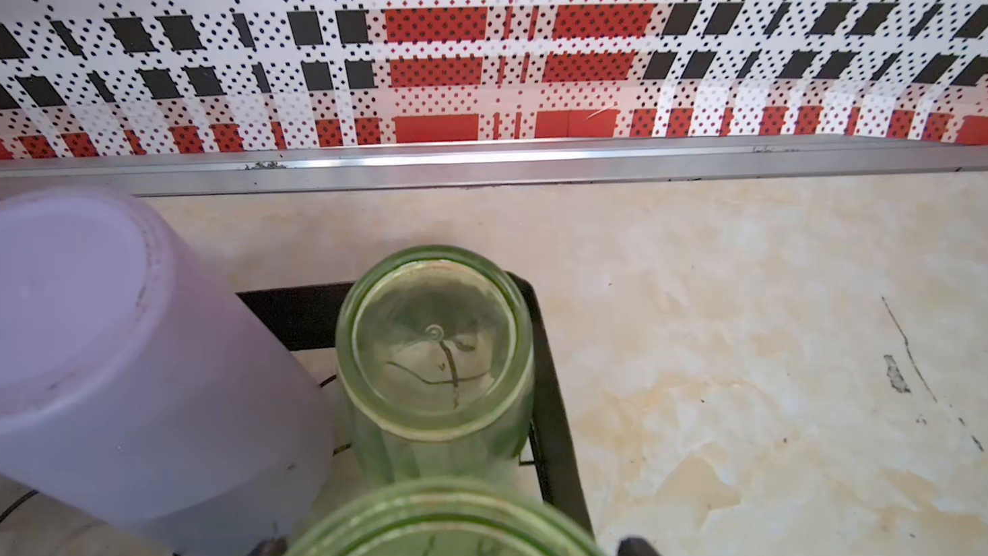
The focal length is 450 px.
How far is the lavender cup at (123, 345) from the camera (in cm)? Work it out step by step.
Real size: about 6.6 cm
Endpoints: (51, 497), (177, 234)
Size in pixels = sqrt((177 - 51)^2 + (497 - 234)^2) = 292 px
Depth = focal length * real size / size in pixels = 450 * 6.6 / 292 = 10.2 cm
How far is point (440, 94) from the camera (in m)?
0.351
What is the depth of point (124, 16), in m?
0.282
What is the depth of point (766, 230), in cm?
31.5
